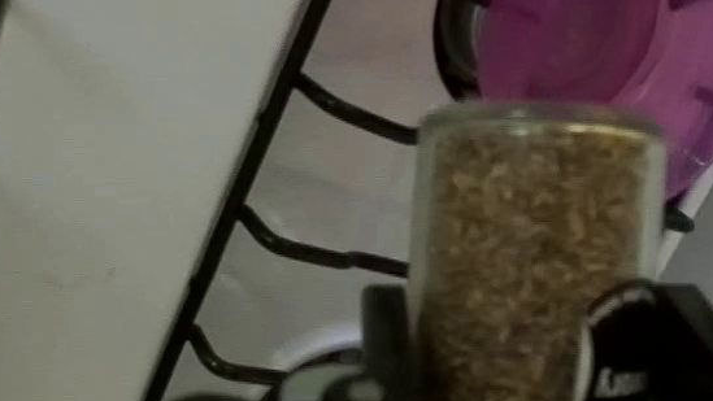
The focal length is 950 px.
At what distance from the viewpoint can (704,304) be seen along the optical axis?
15.6 centimetres

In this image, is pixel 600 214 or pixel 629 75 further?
pixel 629 75

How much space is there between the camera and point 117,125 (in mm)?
344

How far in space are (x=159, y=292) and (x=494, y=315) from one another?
0.258 metres

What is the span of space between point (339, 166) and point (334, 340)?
0.281 feet

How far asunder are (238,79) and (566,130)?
0.754 ft

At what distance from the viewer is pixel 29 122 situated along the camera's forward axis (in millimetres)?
331

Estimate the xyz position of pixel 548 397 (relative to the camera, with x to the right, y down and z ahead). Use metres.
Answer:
(0.029, 0.030, 0.144)

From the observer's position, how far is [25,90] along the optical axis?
0.326m

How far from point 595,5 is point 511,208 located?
0.262 metres

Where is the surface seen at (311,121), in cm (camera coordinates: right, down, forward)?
(-1.8, -3.1, 38.0)

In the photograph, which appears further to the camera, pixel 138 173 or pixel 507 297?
pixel 138 173

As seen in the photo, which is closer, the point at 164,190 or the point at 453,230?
the point at 453,230

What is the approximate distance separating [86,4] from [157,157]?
0.204 feet

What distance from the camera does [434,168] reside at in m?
0.150

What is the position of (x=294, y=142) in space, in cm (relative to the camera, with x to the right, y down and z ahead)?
(-2.5, -2.3, 38.1)

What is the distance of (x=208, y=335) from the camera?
0.402 metres

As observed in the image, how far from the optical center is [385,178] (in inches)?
16.08

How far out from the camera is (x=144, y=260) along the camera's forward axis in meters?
0.372

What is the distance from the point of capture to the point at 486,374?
14.4 cm

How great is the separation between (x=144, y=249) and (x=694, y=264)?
1.059ft
